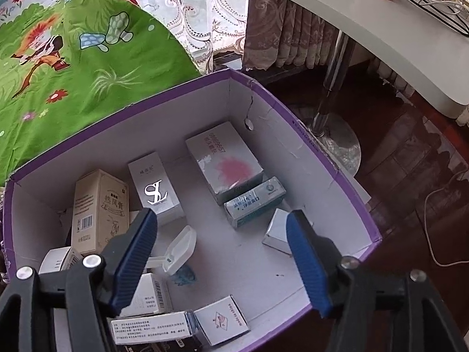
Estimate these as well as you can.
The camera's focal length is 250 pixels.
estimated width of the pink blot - 3.6 cm
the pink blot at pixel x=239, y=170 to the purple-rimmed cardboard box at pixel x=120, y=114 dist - 15.0 cm
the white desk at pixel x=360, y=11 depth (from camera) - 21.5 cm
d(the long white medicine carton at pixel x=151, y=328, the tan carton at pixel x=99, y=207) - 13.6 cm
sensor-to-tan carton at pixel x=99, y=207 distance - 23.9 cm
